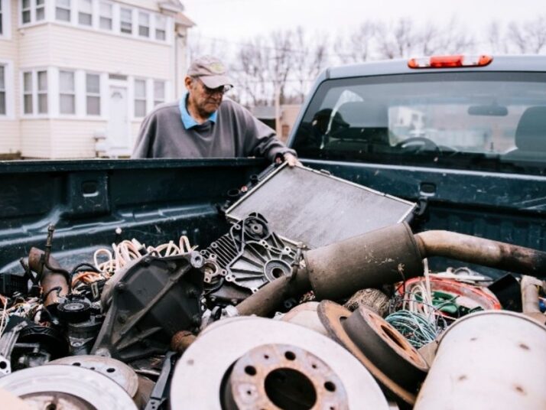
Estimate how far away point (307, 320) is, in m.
1.851
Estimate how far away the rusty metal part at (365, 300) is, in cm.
223.6
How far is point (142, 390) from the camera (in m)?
1.578
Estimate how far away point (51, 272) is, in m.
2.252
